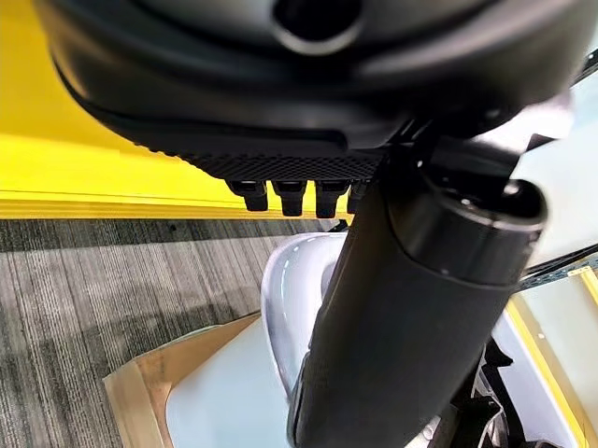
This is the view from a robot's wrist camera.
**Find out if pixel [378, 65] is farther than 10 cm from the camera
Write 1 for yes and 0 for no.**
0

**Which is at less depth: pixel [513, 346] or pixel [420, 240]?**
Pixel [420, 240]

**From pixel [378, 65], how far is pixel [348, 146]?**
1.8 cm

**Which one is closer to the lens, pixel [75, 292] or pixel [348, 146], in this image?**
Pixel [348, 146]

